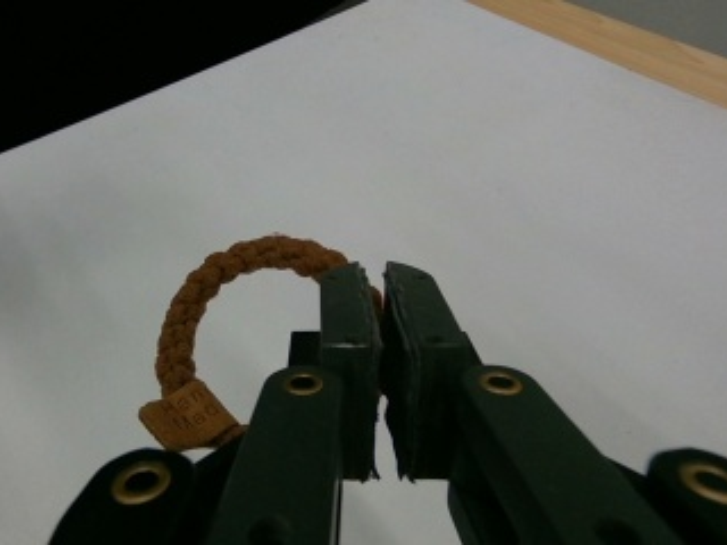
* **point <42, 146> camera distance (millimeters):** 306
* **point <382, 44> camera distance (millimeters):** 369
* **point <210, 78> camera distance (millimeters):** 350
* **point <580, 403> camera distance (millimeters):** 190
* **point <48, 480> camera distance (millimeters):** 174
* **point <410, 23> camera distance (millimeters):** 387
